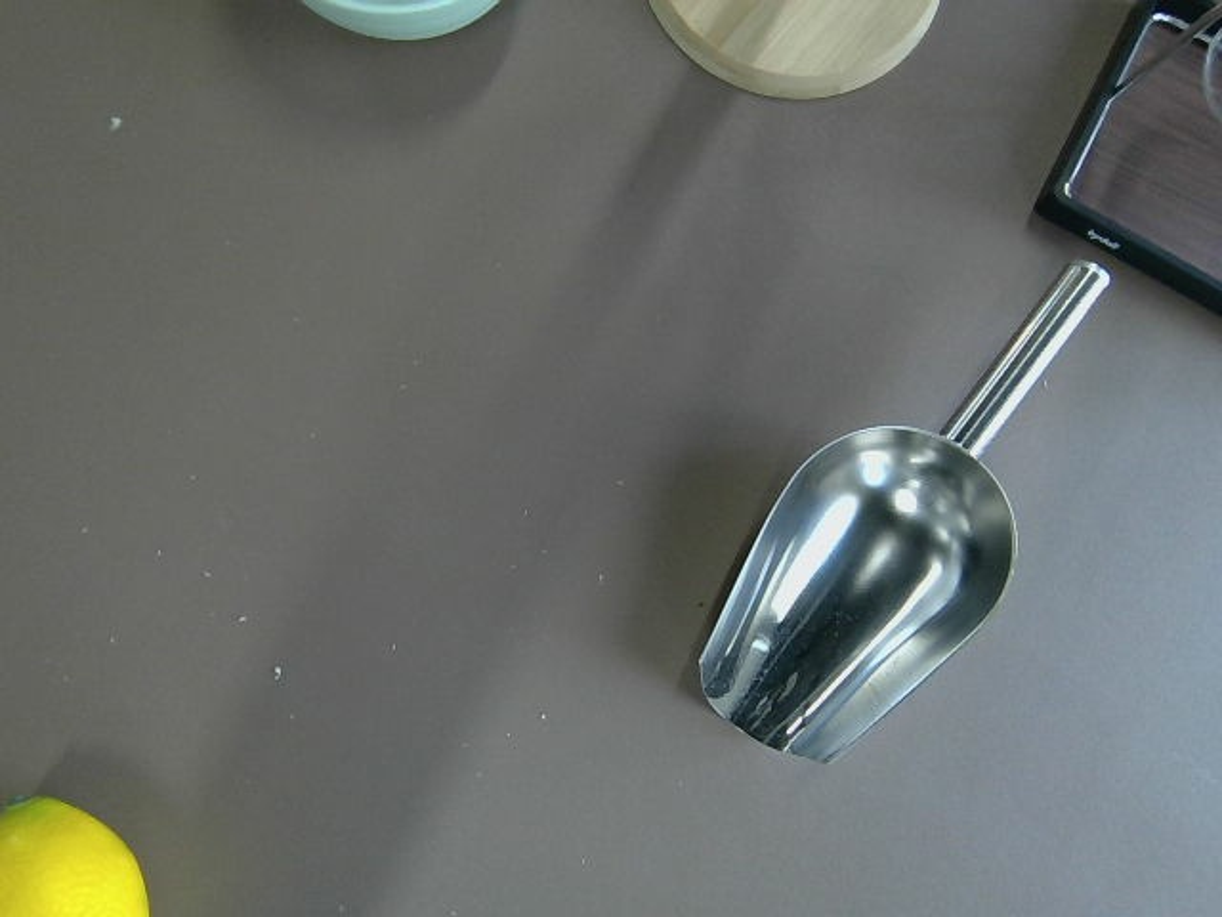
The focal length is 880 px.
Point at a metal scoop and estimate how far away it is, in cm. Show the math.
Pixel: (881, 558)
Opposite edges: (746, 731), (1104, 270)
Apparent span = √((1104 − 746)² + (731 − 270)²) = 584 px
True span ≈ 23.9 cm
Depth = focal length × true span / apparent span = 880 × 23.9 / 584 = 36.0 cm
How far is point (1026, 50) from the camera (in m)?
0.433
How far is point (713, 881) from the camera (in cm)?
37.3
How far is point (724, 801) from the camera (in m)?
0.378
